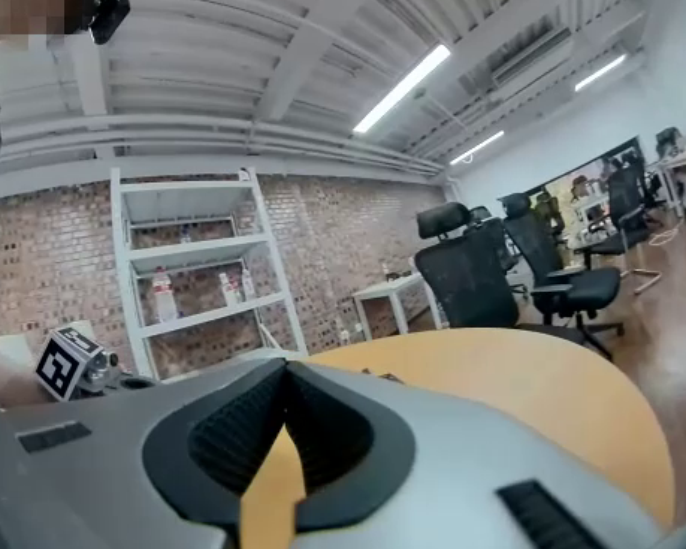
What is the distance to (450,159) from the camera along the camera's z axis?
416.1 centimetres

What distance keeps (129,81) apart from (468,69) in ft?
10.820

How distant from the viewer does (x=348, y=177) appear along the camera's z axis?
2.959 m

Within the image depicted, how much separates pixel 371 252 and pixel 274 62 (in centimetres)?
231.2

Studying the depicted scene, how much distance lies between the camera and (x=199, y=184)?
44.99 inches

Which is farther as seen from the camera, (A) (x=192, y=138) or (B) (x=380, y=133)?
(B) (x=380, y=133)

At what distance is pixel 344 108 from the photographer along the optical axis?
7.540 ft

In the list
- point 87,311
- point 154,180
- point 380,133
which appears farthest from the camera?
point 380,133

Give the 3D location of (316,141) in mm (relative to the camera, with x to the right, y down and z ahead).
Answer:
(-259, -1510, 2297)

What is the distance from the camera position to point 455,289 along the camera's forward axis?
1143mm

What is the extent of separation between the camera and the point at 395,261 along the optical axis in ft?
10.382

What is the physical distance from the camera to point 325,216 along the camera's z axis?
252.8cm

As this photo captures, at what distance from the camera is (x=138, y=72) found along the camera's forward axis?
0.844 metres

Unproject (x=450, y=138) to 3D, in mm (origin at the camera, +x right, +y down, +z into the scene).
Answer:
(1941, -2249, 3424)

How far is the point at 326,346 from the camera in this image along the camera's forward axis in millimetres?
2199

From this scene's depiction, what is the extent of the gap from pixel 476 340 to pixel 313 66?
199.9 centimetres

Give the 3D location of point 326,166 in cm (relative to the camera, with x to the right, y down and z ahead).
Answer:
(-17.5, -137.8, 270.4)

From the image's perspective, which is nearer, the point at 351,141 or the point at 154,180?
the point at 154,180

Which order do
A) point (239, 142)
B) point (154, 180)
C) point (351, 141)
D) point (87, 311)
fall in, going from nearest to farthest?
point (87, 311) < point (154, 180) < point (239, 142) < point (351, 141)

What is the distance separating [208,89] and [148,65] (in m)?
0.548

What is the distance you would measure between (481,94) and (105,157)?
4.804 meters

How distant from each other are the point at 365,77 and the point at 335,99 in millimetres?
408

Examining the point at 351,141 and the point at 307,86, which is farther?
the point at 351,141
